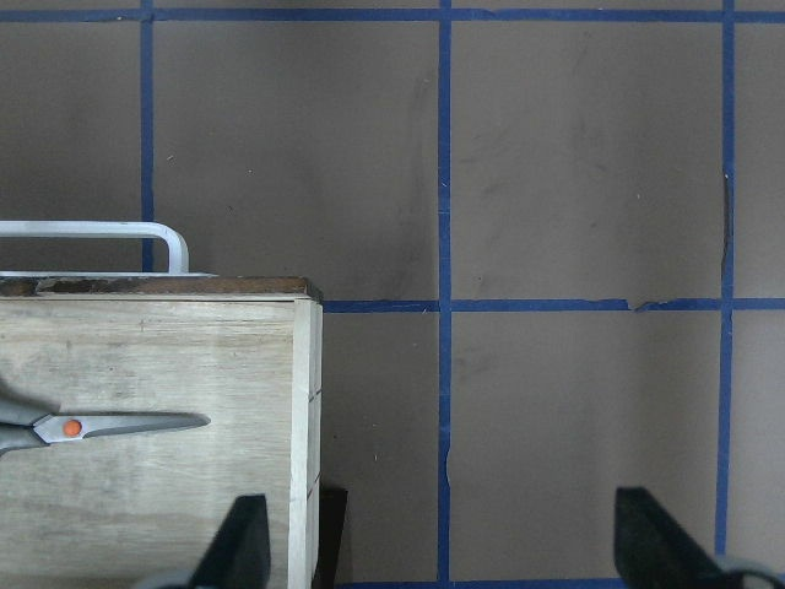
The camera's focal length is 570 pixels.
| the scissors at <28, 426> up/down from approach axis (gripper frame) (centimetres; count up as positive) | -4 |
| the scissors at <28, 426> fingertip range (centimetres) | 30 |
